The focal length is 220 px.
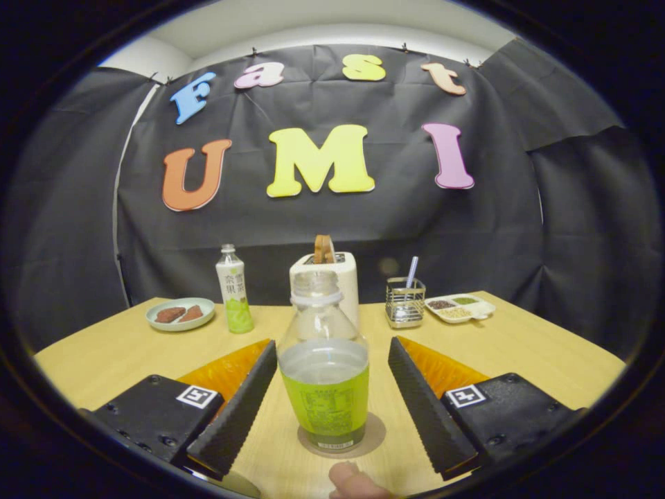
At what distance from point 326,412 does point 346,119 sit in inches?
33.16

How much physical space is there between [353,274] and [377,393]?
233mm

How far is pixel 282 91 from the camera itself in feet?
2.090

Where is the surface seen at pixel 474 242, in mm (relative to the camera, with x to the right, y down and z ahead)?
(490, -29, 658)

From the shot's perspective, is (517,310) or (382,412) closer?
(382,412)

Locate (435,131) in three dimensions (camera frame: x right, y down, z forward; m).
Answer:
(0.370, -0.494, 0.635)

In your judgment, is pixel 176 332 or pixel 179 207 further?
pixel 179 207

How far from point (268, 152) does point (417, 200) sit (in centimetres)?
52.0

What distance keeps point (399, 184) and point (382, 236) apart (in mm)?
202

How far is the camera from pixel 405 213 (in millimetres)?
660

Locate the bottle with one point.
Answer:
(324, 360)

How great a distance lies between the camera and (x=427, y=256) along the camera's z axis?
668 mm

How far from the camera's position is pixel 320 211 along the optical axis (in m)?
0.667

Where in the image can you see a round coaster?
(370,436)

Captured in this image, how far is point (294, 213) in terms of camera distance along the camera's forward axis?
66.7cm

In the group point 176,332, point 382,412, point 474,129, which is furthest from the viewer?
point 474,129

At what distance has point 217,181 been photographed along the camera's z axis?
0.658 metres

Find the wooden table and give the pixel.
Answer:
[537, 353]

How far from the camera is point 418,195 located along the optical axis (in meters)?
0.655

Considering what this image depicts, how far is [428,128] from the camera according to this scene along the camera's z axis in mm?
636
